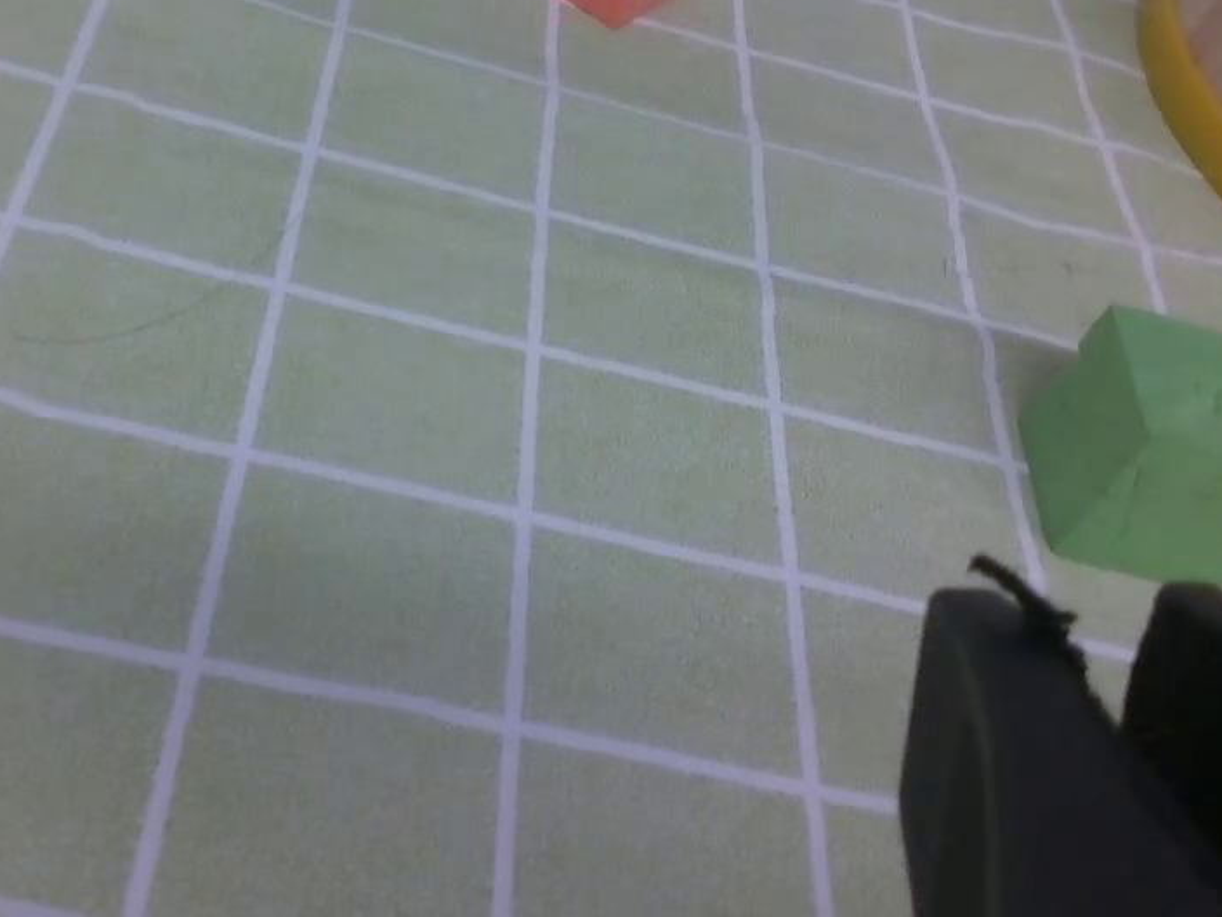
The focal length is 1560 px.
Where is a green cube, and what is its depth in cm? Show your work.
Position in the image: (1172, 459)
Edges: (1141, 577), (1203, 328)
Size in pixels = √((1203 − 1141)² + (577 − 328)²) = 257 px
True size ≈ 4.8 cm
Depth = focal length × true size / size in pixels = 1560 × 4.8 / 257 = 29.1 cm
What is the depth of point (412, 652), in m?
0.239
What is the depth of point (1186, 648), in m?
0.104
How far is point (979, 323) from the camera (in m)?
0.333
